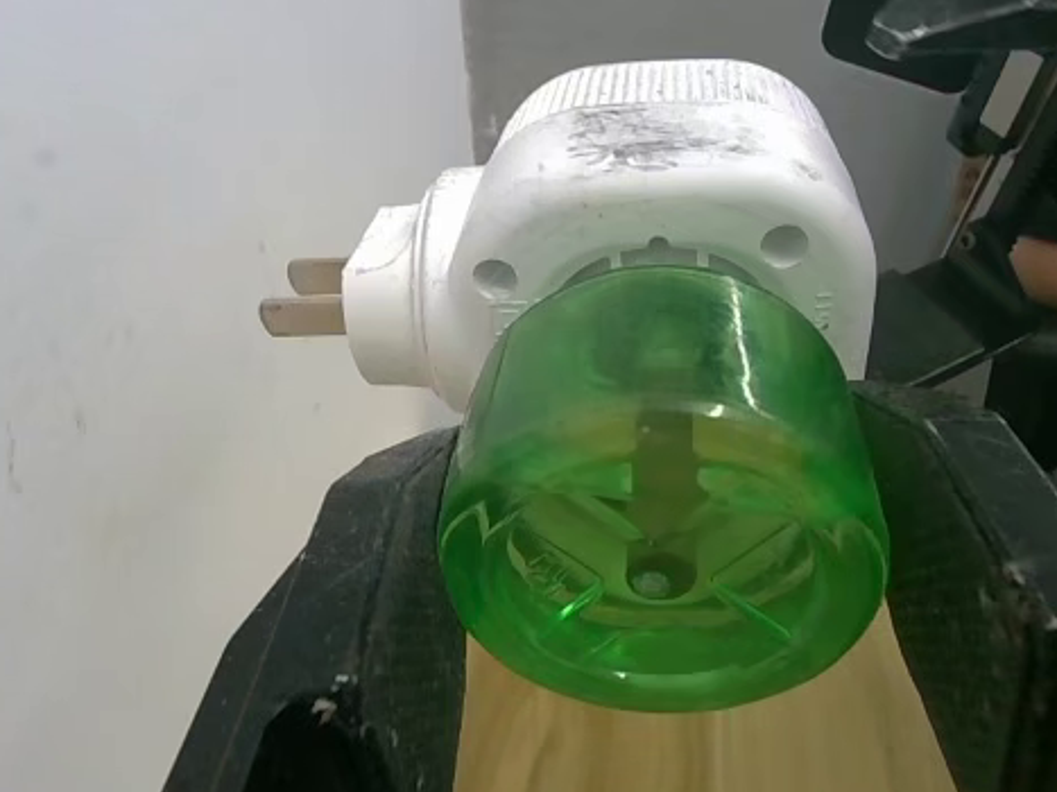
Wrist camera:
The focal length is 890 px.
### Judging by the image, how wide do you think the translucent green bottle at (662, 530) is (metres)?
Side to side, the width of the translucent green bottle at (662, 530) is about 0.038 metres.

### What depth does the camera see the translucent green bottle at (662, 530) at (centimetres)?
Looking through the camera, the translucent green bottle at (662, 530) is about 8.2 centimetres away.

